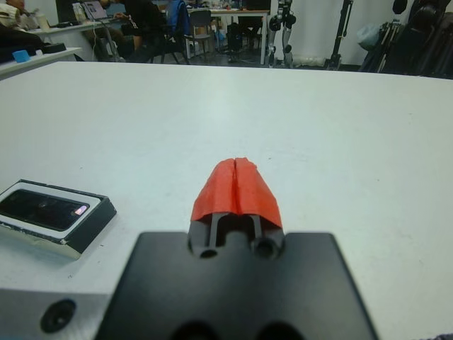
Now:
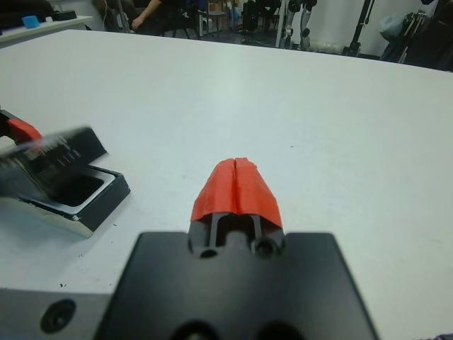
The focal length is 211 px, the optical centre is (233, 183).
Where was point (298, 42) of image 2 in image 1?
[281, 58]
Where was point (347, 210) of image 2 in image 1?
[321, 215]
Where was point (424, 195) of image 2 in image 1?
[395, 195]
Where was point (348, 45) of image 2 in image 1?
[329, 57]
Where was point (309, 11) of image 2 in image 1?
[289, 29]
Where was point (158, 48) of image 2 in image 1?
[145, 74]
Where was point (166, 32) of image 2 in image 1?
[155, 57]
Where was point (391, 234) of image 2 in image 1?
[362, 234]
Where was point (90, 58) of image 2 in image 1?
[79, 88]
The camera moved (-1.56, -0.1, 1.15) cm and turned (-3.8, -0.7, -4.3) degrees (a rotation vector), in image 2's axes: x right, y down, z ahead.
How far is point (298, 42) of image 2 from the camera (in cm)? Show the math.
Match in image 1: (281, 58)
Lens distortion: small
Corrected for the turn = (281, 58) rotated by (3.8, 0.7, 4.3) degrees = (296, 42)
Parallax in x = 296 - 298 = -2 px, too small to triangulate
Depth by eye ≈ 287.1 cm
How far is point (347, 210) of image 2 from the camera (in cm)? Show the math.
Match in image 1: (321, 215)
Lens distortion: small
Corrected for the turn = (321, 215) rotated by (3.8, 0.7, 4.3) degrees = (321, 208)
Parallax in x = 321 - 347 = -26 px
Pixels from centre = 321 - 233 = 88 px
Depth = (focal length · move right - pixels from centre · move ahead) / parallax = (211 · (-1.56) - 88 · 1.15) / (-26) = (-329.16 - 101.2) / (-26) = -430.36 / (-26) = 16.6 cm
